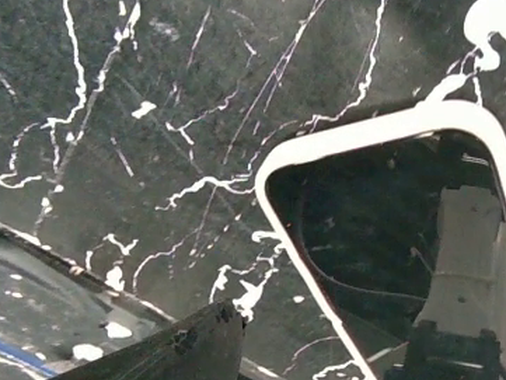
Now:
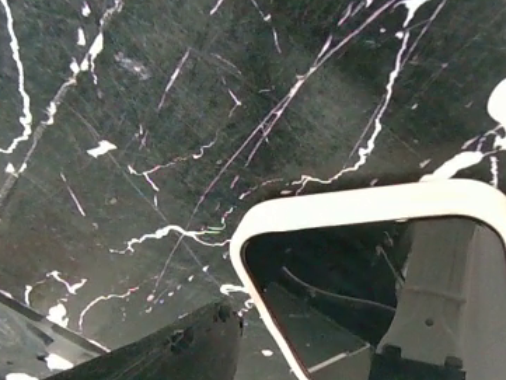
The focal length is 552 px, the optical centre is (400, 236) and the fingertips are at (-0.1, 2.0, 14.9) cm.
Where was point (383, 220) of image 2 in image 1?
[384, 143]
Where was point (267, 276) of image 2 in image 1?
[291, 215]
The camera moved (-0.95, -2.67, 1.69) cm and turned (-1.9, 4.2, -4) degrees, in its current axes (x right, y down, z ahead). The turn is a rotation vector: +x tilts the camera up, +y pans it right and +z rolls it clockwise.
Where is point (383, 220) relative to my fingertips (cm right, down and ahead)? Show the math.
Match in image 1: (384, 143)
Lens distortion: small
Without the rotation = (384, 143) rotated by (1.9, -4.2, 4) degrees = (350, 121)
Parallax in y = 121 - 220 = -99 px
Pixels from centre = 121 - 236 = -115 px
Depth = (focal length × move down - pixels from centre × move ahead) / parallax = (552 × (-2.67) - (-115) × 1.69) / (-99) = (-1473.84 - (-194.35)) / (-99) = -1279.49 / (-99) = 12.9 cm
Right of the camera = (x - centre x) × depth / focal length = (383 - 400) × 12.9 / 552 = -0.4 cm
Down from the camera = (y - centre y) × depth / focal length = (220 - 236) × 12.9 / 552 = -0.4 cm
From the fingertips = (right, down, depth) - fingertips = (-0.4, -0.4, 12.9) - (-0.1, 2.0, 14.9) = (-0.3, -2.4, -2.0) cm
Between the fingers? no
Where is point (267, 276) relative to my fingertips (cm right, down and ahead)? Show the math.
Match in image 1: (291, 215)
Lens distortion: small
Without the rotation = (291, 215) rotated by (1.9, -4.2, 4) degrees = (250, 187)
Parallax in y = 187 - 276 = -89 px
Pixels from centre = 187 - 236 = -49 px
Depth = (focal length × move down - pixels from centre × move ahead) / parallax = (552 × (-2.67) - (-49) × 1.69) / (-89) = (-1473.84 - (-82.81)) / (-89) = -1391.03 / (-89) = 15.6 cm
Right of the camera = (x - centre x) × depth / focal length = (267 - 400) × 15.6 / 552 = -3.8 cm
Down from the camera = (y - centre y) × depth / focal length = (276 - 236) × 15.6 / 552 = 1.1 cm
From the fingertips = (right, down, depth) - fingertips = (-3.8, 1.1, 15.6) - (-0.1, 2.0, 14.9) = (-3.7, -0.9, 0.7) cm
Between the fingers? maybe
